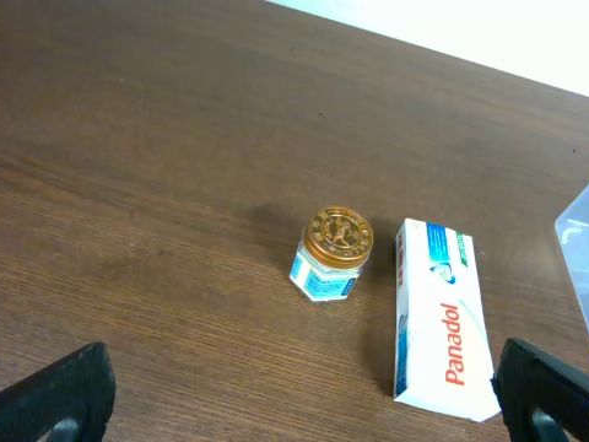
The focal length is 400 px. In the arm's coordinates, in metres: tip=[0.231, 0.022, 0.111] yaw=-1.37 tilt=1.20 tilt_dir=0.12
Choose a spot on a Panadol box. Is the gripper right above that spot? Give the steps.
Panadol box: at (442, 322)
Where the gripper would land: below the picture
Gap right in the picture ≈ 0.099 m
Gap up in the picture ≈ 0.071 m
Picture right, in the arm's axes = (cos(yaw), sin(yaw)) = (cos(-1.37), sin(-1.37)) = (0.199, -0.980)
Picture up, in the arm's axes = (-sin(yaw), cos(yaw)) = (0.980, 0.199)
Move = gap right × picture right + gap up × picture up = 0.099 × (0.199, -0.980) + 0.071 × (0.980, 0.199) = (0.089, -0.083) m
New position = tip + move = (0.231, 0.022) + (0.089, -0.083) = (0.320, -0.061) m
Distance to move = √(0.089² + (-0.083)²) = 0.122 m
Lined up (within 0.02 m)? 0.122 ≥ 0.02, so no
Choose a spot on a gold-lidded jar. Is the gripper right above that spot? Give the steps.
Gold-lidded jar: at (333, 252)
Where the gripper would land: below the picture
Gap right in the picture ≈ 0.030 m
Gap up in the picture ≈ 0.094 m
Picture right, in the arm's axes = (cos(yaw), sin(yaw)) = (cos(-1.37), sin(-1.37)) = (0.199, -0.980)
Picture up, in the arm's axes = (-sin(yaw), cos(yaw)) = (0.980, 0.199)
Move = gap right × picture right + gap up × picture up = 0.030 × (0.199, -0.980) + 0.094 × (0.980, 0.199) = (0.098, -0.011) m
New position = tip + move = (0.231, 0.022) + (0.098, -0.011) = (0.329, 0.011) m
Distance to move = √(0.098² + (-0.011)²) = 0.099 m
Lined up (within 0.02 m)? 0.099 ≥ 0.02, so no
